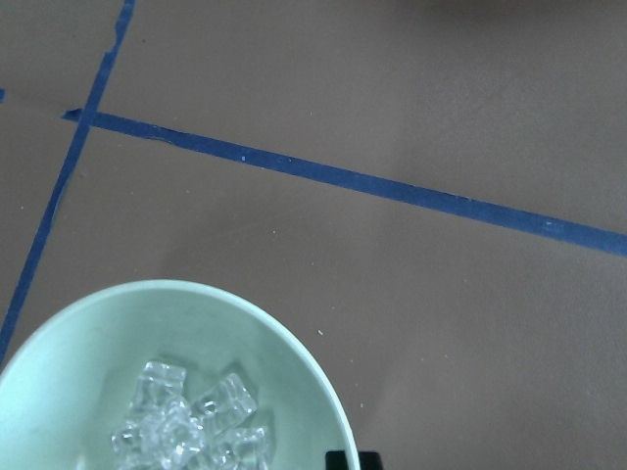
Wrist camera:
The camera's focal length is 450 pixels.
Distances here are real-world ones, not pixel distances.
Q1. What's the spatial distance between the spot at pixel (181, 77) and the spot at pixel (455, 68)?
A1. 0.162 m

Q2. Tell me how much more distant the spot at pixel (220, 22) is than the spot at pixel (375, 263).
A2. 0.045 m

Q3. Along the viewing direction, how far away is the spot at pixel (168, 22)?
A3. 0.290 m

